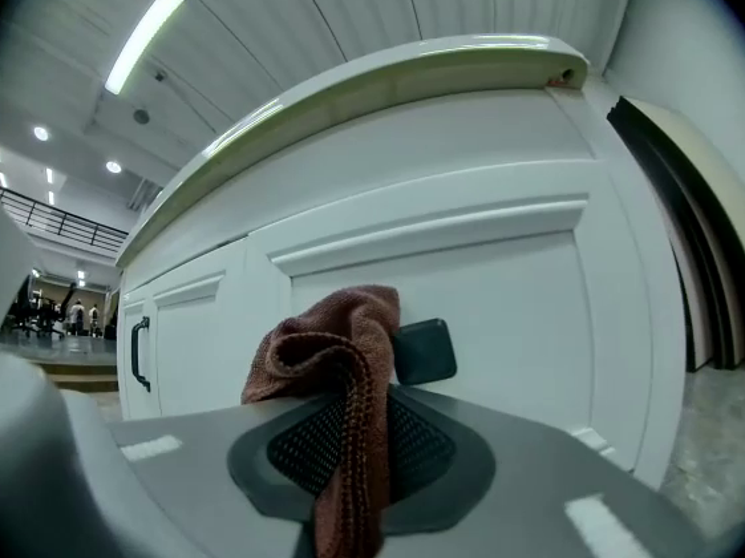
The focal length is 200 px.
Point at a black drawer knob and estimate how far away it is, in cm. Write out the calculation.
Pixel: (425, 348)
Opposite edges: (416, 323), (429, 382)
Size in pixels = sqrt((429 - 416)^2 + (382 - 323)^2) = 60 px
Actual size: about 3.1 cm
Depth = focal length * actual size / size in pixels = 200 * 3.1 / 60 = 10.3 cm
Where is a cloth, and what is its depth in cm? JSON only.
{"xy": [335, 380], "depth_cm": 9.5}
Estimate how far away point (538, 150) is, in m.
0.101
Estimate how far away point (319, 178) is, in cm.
15.3
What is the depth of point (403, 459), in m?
0.079
